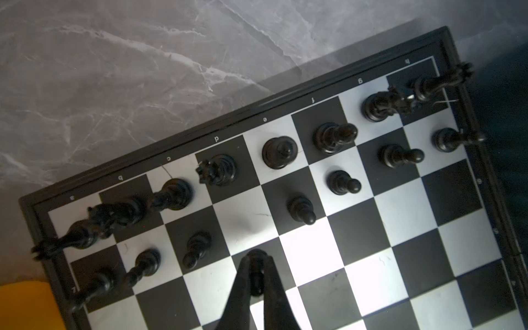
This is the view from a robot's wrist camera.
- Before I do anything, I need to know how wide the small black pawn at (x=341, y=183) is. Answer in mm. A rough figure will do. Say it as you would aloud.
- Fourteen millimetres.
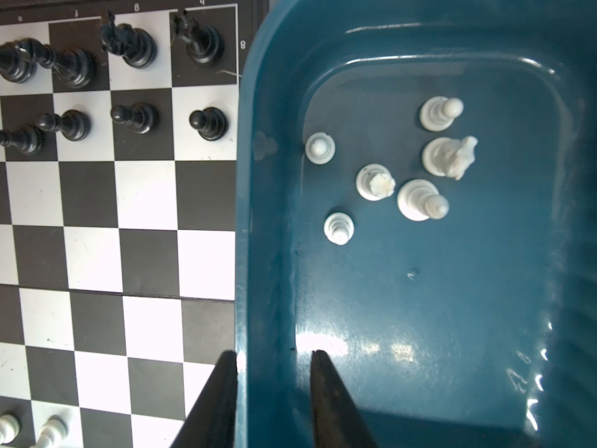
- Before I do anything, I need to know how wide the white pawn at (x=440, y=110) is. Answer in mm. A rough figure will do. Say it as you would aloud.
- Twenty millimetres.
